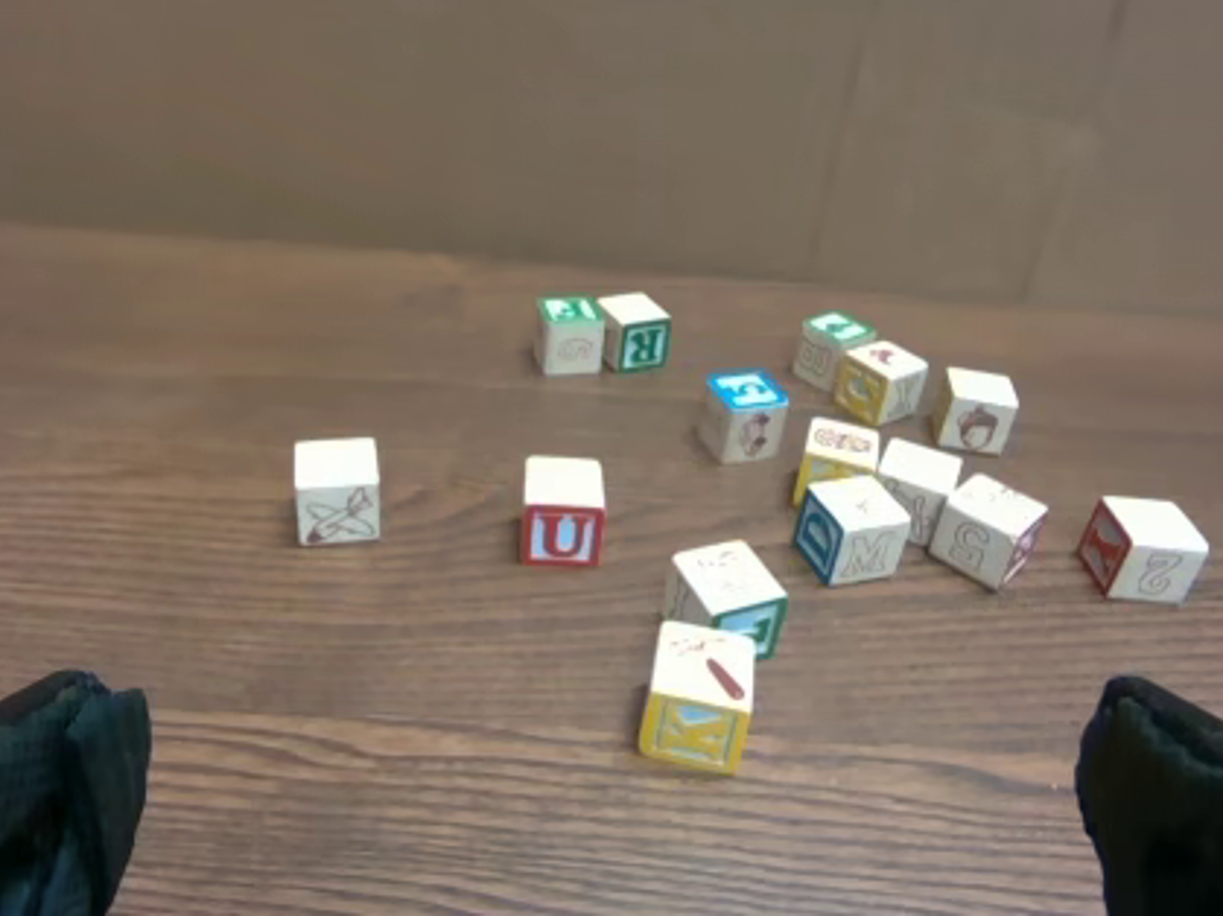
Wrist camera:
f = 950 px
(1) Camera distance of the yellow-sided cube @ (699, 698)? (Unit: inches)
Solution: 10.7in
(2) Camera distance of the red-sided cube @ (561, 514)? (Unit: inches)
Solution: 13.6in
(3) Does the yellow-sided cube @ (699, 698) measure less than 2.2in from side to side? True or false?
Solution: true
